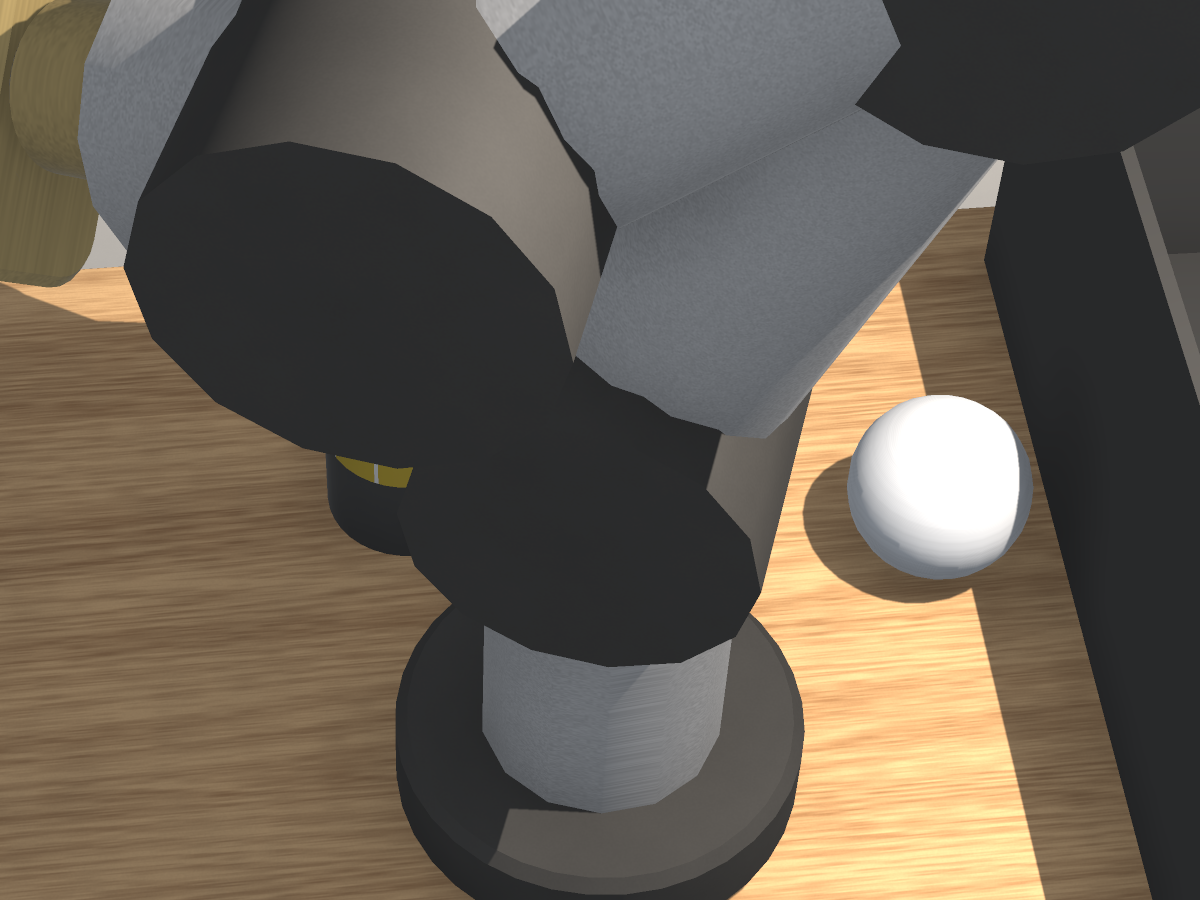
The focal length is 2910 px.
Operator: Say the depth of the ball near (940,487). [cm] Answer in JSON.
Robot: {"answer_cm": 101.8}
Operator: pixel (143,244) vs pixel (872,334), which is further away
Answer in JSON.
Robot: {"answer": "pixel (872,334)"}
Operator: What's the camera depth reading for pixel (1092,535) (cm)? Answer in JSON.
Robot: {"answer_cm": 103.2}
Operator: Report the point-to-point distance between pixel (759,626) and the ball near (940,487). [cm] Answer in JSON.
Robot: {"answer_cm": 8.0}
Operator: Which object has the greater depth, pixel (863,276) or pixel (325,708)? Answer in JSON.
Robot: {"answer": "pixel (325,708)"}
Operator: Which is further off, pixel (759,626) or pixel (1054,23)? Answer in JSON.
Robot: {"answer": "pixel (759,626)"}
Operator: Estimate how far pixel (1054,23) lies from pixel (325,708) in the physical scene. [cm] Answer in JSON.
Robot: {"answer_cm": 46.7}
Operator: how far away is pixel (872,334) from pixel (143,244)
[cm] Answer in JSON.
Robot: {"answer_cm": 52.8}
